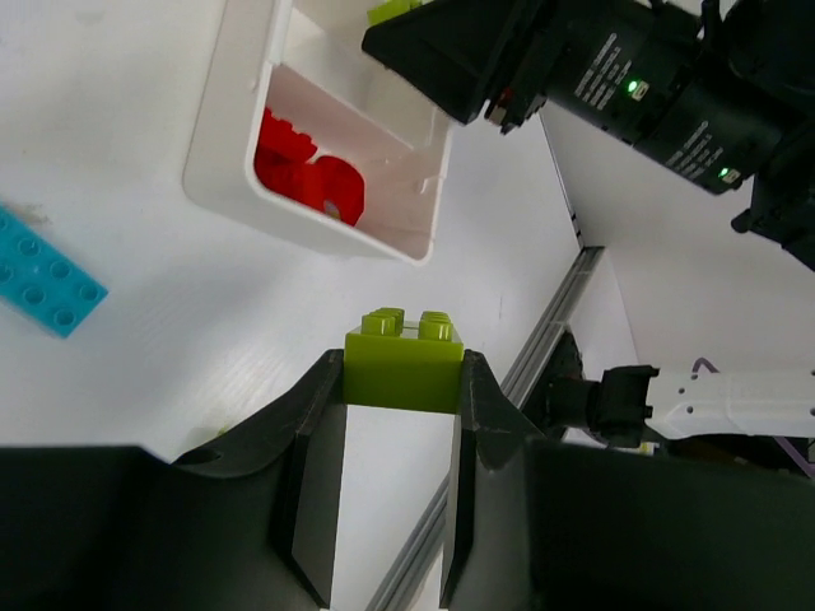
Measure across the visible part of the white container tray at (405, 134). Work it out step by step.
Physical size ~ 15.9 cm
Edges: (202, 100), (448, 143)
Size in the image = sqrt((448 - 202)**2 + (143 - 100)**2) = 250 px
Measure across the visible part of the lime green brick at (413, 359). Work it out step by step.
Physical size ~ 3.1 cm
Edges: (345, 354), (461, 364)
Size in the image = sqrt((461 - 345)**2 + (364 - 354)**2) = 116 px
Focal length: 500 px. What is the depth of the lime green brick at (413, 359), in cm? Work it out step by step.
Distance = focal length * physical size / size in the image = 500 * 3.1 / 116 = 13.4 cm
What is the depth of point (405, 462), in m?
0.455
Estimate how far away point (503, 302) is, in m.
0.581
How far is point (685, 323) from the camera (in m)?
0.800
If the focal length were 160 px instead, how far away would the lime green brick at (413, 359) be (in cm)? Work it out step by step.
Distance = focal length * physical size / size in the image = 160 * 3.1 / 116 = 4.3 cm
